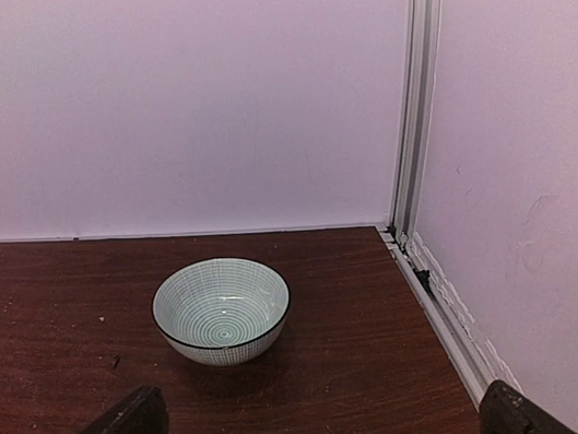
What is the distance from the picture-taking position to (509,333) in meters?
0.298

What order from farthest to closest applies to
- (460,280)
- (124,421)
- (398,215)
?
(398,215), (460,280), (124,421)

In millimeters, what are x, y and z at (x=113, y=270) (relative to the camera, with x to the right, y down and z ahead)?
(-215, 65, 415)

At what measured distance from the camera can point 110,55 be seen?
398 mm

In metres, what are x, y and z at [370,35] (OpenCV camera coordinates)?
(0.099, -0.226, 0.416)

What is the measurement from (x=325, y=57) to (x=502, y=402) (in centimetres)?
42.7

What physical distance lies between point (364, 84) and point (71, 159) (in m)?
0.408

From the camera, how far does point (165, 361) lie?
29.7 centimetres

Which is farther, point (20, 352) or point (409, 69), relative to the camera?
point (409, 69)

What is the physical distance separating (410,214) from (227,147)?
10.57 inches

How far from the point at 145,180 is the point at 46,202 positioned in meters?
0.172

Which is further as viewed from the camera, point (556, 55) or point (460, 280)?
point (460, 280)

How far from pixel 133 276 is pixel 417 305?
319 mm

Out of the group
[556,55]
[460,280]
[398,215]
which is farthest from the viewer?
[398,215]

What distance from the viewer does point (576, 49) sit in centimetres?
19.2

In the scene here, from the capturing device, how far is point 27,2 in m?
0.349

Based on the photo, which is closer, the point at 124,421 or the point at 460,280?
the point at 124,421

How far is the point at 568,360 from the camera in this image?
0.217 meters

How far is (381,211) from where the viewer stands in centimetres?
52.8

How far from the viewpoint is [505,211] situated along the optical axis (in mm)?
306

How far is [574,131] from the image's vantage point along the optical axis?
210 mm

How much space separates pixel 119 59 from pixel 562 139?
477 mm

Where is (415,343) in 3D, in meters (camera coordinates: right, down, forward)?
(0.115, 0.117, 0.312)
